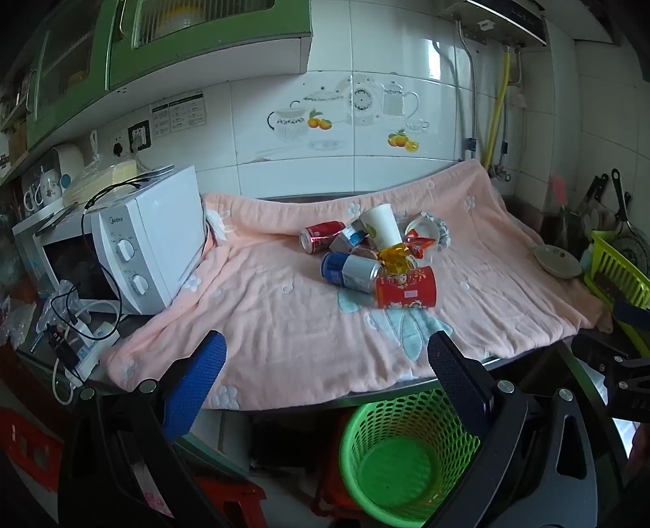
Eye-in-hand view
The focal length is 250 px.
Prompt: Please tell me the depth of the spot at pixel (212,180) as seen from the camera. Answer in inches.
Response: Estimated at 25.2 inches.

Prompt: What is the direct line distance between the spot at pixel (219,139) and the spot at pixel (282,191) (inches)?
Response: They're about 9.4 inches apart.

Prompt: Tell me if the spot at pixel (282,191) is nearer to the camera than 60 inches.
Response: Yes.

Prompt: Tell me the distance from the viewpoint to the spot at pixel (474,80). Answer in inches.
Response: Somewhere near 20.7 inches.

Prompt: Work out how far the spot at pixel (219,139) is from the camera's viewpoint. Answer in inches.
Response: Roughly 23.0 inches.

Prompt: Compute the depth of the spot at pixel (467,139) in camera coordinates. Answer in inches.
Response: Somewhere near 25.3 inches.

Prompt: How far apart, point to point, are the spot at pixel (279,186) and the spot at pixel (212,180) (inches)?
Response: roughly 7.9 inches

